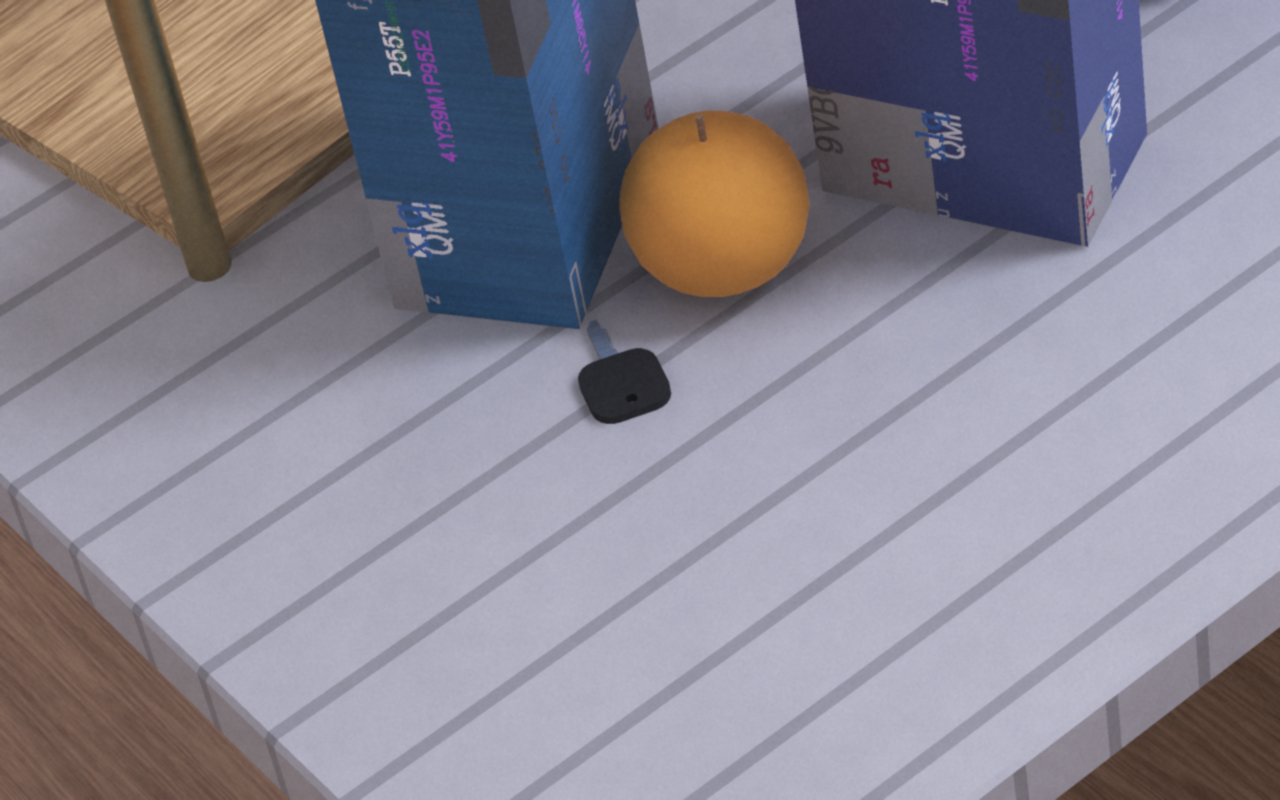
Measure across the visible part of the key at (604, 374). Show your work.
Actual span ≈ 2.7 cm
Endpoints: (579, 386), (652, 352)
Apparent span = sqrt((652 - 579)^2 + (386 - 352)^2) = 81 px
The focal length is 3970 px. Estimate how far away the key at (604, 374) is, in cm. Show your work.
Distance = focal length * actual span / apparent span = 3970 * 2.7 / 81 = 132.3 cm
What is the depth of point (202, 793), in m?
2.38
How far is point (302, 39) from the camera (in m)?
1.44
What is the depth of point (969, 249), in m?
1.34
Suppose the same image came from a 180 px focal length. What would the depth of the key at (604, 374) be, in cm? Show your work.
Distance = focal length * actual span / apparent span = 180 * 2.7 / 81 = 6.0 cm
